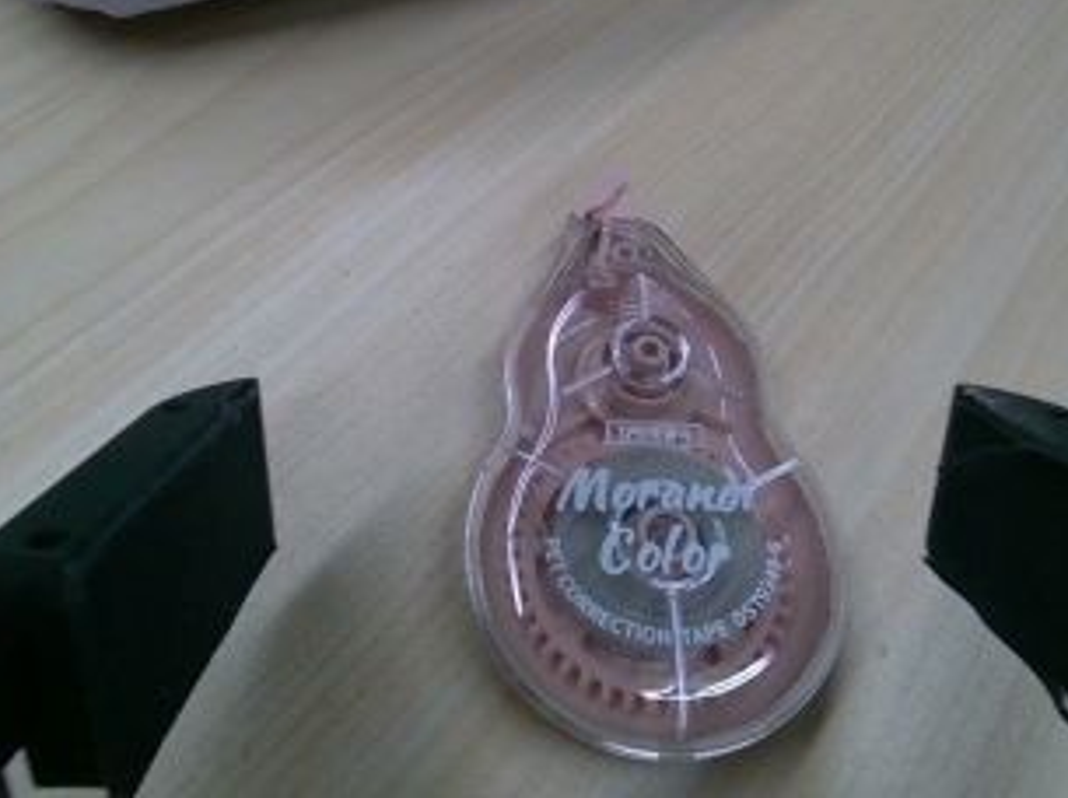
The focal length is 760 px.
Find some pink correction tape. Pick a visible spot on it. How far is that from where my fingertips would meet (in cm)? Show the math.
Where the fingertips would meet: at (597, 428), depth ≈ 11.4 cm
Pink correction tape: at (649, 551), depth ≈ 10.2 cm
Forward = object depth - fingertip depth = 10.2 - 11.4 = -1.2 cm
Right of the fingertips ≈ 0.6 cm
Down from the fingertips ≈ 1.6 cm
Total distance = √(forward² + right² + down²) = √((-1.2)² + 0.6² + 1.6²) = 2.1 cm
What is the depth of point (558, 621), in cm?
10.1
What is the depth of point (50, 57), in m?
0.155
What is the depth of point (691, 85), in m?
0.166
